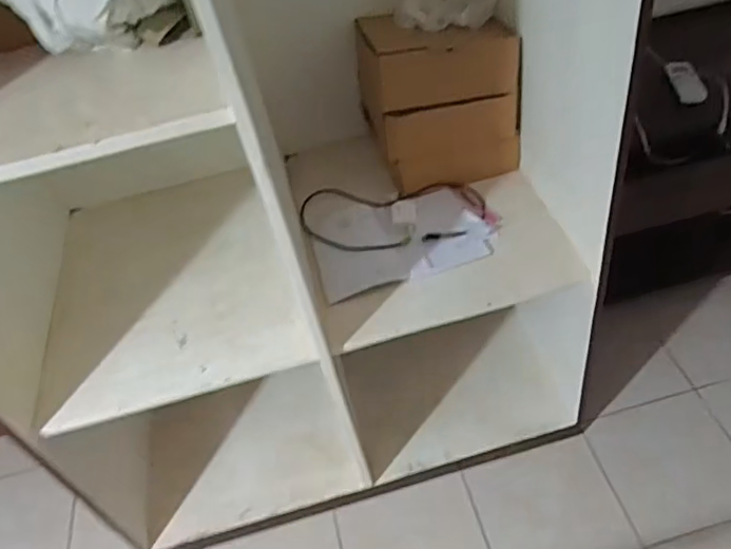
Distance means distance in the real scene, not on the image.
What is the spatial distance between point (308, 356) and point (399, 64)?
1.708 feet

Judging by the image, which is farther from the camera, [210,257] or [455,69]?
[210,257]

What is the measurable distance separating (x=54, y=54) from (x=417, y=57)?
559 mm

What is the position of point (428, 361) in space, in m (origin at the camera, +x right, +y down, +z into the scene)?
(0.141, 0.193, 1.385)

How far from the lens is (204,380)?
40.94 inches

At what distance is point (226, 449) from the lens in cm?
141.6

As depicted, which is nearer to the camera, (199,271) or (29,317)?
(29,317)

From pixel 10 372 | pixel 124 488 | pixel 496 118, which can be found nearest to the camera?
pixel 10 372

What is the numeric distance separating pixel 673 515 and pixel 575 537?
274 mm

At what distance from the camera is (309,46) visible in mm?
1296

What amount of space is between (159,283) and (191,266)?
0.230 ft

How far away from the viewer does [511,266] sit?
112.7 centimetres

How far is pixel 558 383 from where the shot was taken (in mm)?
1381

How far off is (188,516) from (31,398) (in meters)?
0.477

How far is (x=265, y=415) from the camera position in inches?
55.65

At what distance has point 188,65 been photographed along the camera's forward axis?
2.723ft

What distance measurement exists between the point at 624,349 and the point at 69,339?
1.258 m

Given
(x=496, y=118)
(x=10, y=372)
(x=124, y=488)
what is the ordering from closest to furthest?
1. (x=10, y=372)
2. (x=496, y=118)
3. (x=124, y=488)

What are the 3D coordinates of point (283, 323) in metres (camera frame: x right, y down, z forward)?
(-0.138, 0.083, 1.063)

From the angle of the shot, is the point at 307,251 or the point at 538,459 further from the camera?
the point at 538,459

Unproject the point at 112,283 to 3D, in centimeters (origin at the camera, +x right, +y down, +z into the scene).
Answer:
(-46.7, 1.7, 117.8)

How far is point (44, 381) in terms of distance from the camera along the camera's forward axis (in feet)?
3.551

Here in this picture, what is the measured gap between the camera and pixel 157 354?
42.50 inches
